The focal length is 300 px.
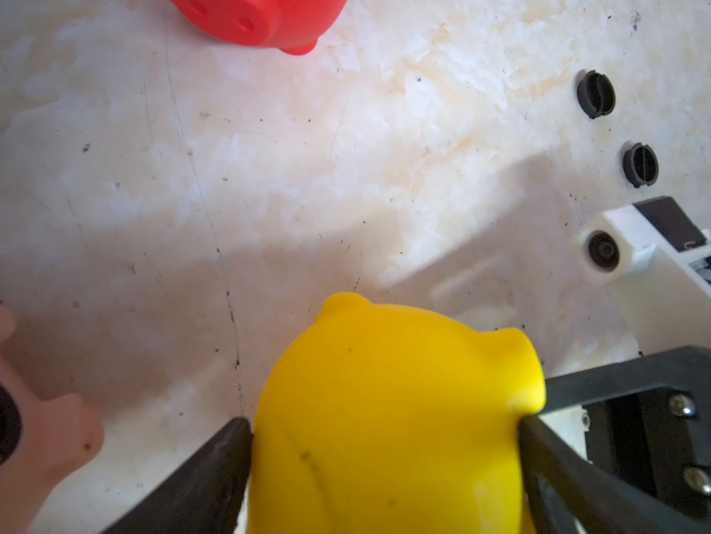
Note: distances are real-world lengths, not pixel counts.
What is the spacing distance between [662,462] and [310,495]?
132mm

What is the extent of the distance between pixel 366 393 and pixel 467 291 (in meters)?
0.134

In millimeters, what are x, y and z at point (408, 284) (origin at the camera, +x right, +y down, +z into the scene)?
(34, 10, 182)

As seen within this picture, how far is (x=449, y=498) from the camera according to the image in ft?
0.232

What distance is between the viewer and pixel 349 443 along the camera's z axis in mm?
76

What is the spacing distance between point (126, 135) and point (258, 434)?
147 millimetres

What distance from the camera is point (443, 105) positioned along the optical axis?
19.8 centimetres

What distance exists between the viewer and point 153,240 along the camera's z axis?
15.3 cm

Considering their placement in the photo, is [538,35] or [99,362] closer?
[99,362]

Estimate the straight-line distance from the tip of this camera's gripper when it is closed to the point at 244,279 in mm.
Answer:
103

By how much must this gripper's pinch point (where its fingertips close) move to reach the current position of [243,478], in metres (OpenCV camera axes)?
(-0.043, 0.011, 0.001)

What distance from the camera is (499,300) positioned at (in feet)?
0.646

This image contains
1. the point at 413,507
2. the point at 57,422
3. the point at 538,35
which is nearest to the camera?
the point at 413,507

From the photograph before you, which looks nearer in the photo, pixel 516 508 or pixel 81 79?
pixel 516 508

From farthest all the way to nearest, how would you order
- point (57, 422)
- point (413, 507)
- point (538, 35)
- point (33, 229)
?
point (538, 35), point (33, 229), point (57, 422), point (413, 507)

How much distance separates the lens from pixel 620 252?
13.8cm

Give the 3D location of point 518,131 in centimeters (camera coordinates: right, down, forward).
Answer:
(12.2, -9.4, 21.2)

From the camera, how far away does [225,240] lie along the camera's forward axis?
6.32 inches

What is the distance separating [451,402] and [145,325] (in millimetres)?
143

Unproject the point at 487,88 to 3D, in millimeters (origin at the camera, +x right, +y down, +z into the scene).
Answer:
(96, -121, 208)

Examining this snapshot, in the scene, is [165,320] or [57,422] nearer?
[57,422]

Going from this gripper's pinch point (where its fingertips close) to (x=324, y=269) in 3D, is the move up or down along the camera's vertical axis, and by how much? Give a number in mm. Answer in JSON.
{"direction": "up", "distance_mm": 48}

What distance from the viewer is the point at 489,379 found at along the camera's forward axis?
80 millimetres

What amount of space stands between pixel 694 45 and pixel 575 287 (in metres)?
0.305

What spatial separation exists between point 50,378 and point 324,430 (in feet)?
0.449

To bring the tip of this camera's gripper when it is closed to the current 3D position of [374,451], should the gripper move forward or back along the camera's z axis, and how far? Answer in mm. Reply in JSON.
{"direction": "back", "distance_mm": 20}

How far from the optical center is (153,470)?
14.7 centimetres
